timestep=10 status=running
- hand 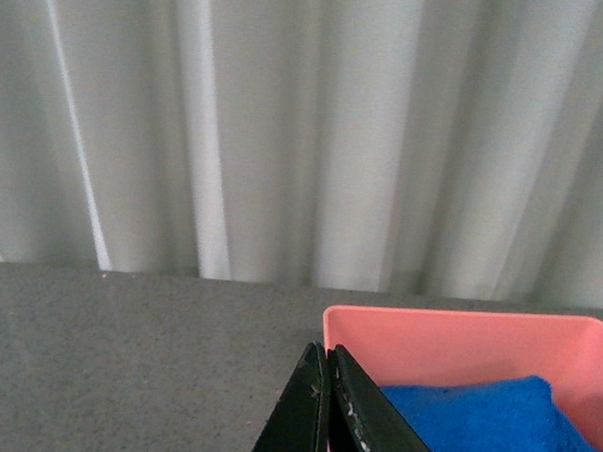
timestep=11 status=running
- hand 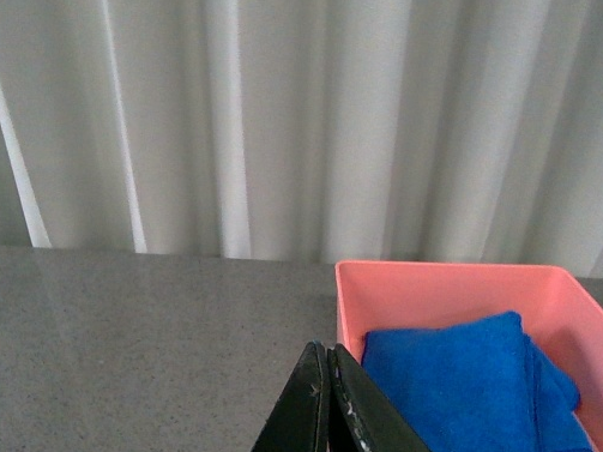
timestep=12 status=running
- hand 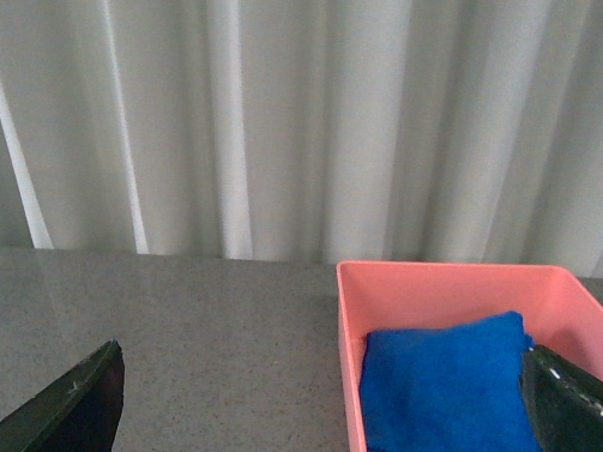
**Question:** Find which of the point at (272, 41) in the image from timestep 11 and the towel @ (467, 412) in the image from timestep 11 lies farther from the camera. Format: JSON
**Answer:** {"estimate": "point at (272, 41) in the image from timestep 11"}

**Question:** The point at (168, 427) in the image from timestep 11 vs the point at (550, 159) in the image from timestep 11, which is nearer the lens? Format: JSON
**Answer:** {"estimate": "point at (168, 427) in the image from timestep 11"}

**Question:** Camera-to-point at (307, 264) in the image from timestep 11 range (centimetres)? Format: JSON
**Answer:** {"estimate_cm": 72.7}

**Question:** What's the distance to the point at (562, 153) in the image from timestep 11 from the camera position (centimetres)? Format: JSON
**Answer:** {"estimate_cm": 65.3}

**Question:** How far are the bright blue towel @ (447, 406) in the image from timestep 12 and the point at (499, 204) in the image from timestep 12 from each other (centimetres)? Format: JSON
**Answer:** {"estimate_cm": 32.3}

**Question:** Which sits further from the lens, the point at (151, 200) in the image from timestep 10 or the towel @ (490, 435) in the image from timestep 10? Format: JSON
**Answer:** {"estimate": "point at (151, 200) in the image from timestep 10"}

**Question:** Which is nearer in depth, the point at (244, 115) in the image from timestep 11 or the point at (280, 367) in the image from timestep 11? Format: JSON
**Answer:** {"estimate": "point at (280, 367) in the image from timestep 11"}

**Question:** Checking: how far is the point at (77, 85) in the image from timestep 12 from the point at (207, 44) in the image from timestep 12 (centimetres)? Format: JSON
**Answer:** {"estimate_cm": 19.1}

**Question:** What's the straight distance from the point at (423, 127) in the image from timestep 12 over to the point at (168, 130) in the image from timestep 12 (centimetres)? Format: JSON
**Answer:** {"estimate_cm": 34.1}

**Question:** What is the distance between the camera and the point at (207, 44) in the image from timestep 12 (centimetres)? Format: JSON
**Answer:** {"estimate_cm": 61.0}

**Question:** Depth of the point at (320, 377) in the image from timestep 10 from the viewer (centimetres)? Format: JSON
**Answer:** {"estimate_cm": 8.5}

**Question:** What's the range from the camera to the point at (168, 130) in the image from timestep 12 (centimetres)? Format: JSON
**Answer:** {"estimate_cm": 64.9}

